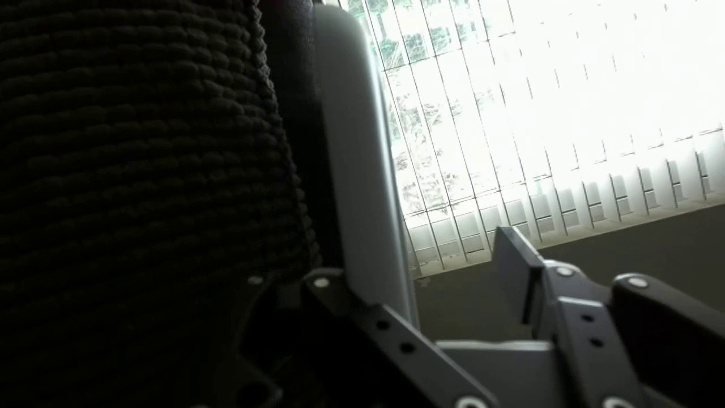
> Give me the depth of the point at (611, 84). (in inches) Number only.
26.4
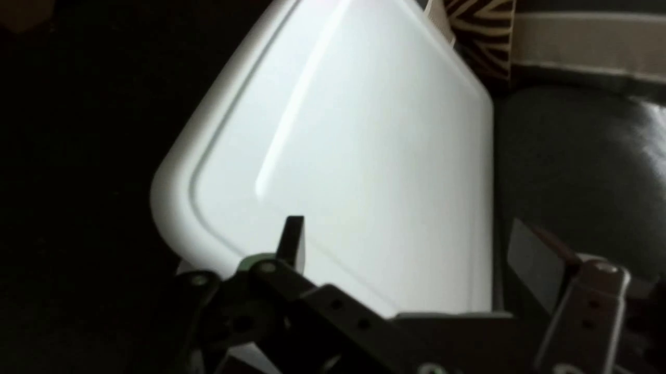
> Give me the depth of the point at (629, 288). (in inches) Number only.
4.3
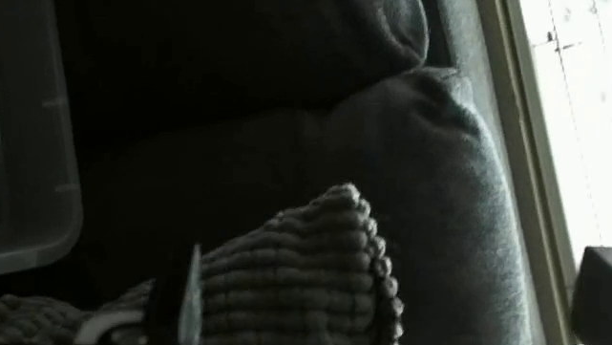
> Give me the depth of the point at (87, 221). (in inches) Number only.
19.9
